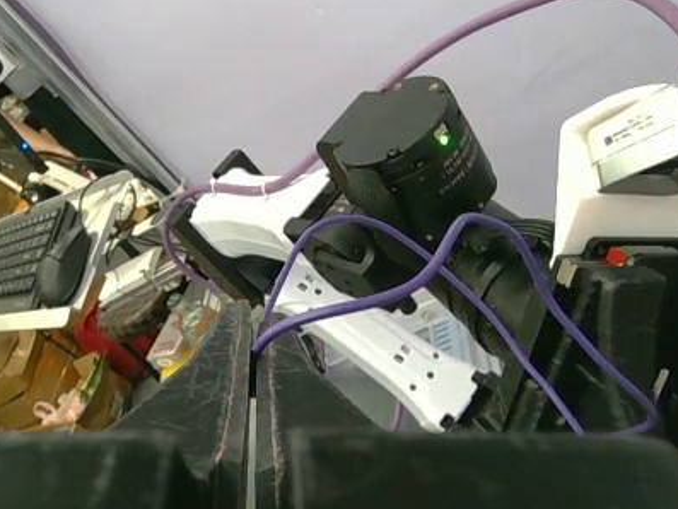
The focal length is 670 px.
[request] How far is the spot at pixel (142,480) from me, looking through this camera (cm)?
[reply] 4 cm
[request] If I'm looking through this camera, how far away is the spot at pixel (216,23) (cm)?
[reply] 69 cm
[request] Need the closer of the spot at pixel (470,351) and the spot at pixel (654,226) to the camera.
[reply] the spot at pixel (654,226)
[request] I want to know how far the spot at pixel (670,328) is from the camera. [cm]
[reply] 26 cm
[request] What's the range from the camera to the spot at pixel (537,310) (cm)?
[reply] 26 cm
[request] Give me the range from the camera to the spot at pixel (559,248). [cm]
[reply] 25 cm
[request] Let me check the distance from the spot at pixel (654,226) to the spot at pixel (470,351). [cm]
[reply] 39 cm
